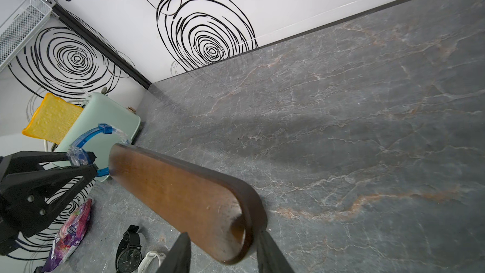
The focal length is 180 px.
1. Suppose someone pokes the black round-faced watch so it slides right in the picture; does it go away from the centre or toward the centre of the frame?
toward the centre
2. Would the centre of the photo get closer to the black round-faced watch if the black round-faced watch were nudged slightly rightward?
yes
